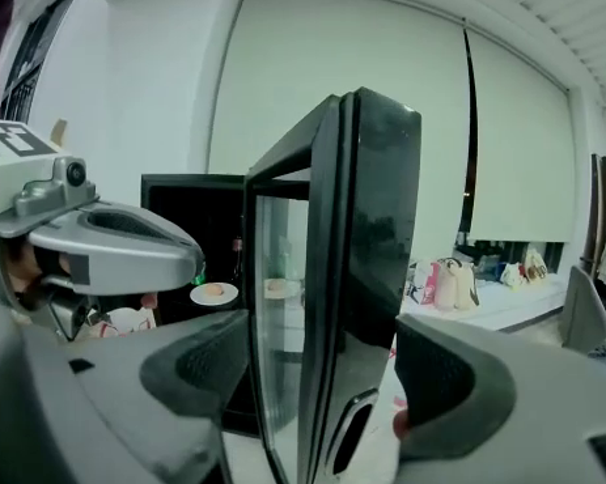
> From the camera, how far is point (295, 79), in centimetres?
92.6 centimetres
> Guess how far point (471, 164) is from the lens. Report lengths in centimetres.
103.8 centimetres
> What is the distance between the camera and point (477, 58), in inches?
30.5 inches
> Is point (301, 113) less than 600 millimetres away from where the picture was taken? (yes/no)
no
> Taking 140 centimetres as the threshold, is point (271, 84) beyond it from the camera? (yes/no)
no
